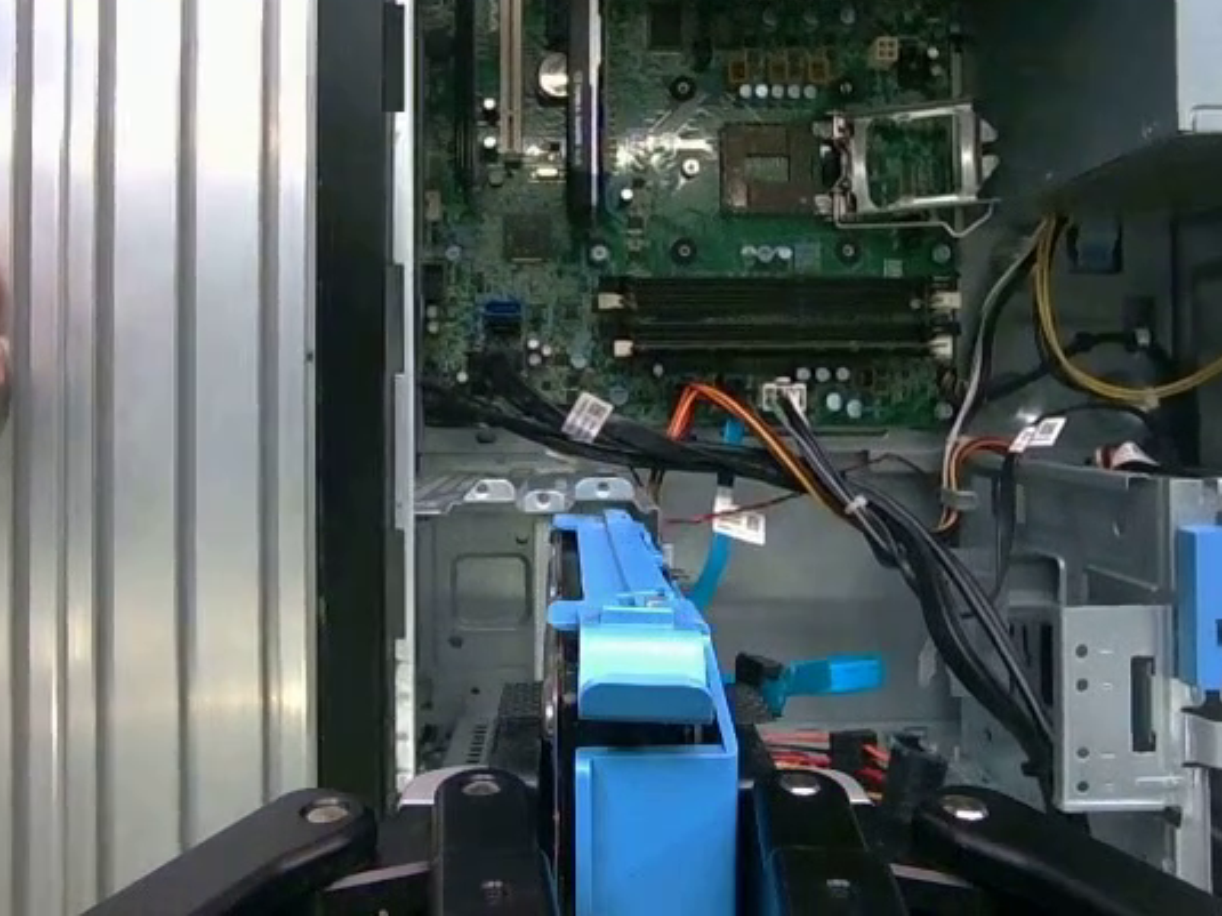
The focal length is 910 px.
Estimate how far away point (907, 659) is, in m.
0.418
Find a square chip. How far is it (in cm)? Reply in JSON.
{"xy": [766, 161], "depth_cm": 41.3}
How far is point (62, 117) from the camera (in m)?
0.434
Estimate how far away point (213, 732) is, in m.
0.426
